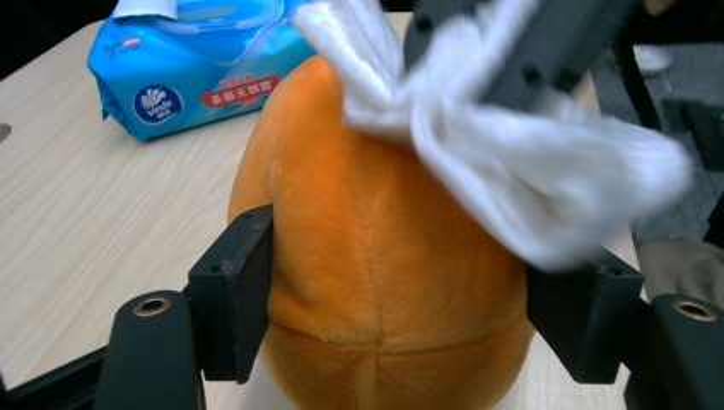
Depth estimate for the toy @ (376, 257), please. I need it in cm. Round it. Number only.
=> 8
what is distance between the toy @ (376, 257) and the spot at (618, 298)
I need it in cm. Round it. Number only.
=> 4
Estimate how far from the lens the spot at (205, 76) is. I need it in cm. Round it. Number only.
=> 27
Give me the range from the camera to the spot at (618, 298). I need it in cm. Round it. Number only.
=> 7
Is the spot at (410, 159) or the spot at (103, 263) the nearer one?
=> spot at (410, 159)
Which one's nearer, the spot at (646, 262) or the spot at (403, 310)?
=> spot at (403, 310)
camera to the spot at (417, 41) distance pls
I need it in cm. Round it. Number only.
=> 7
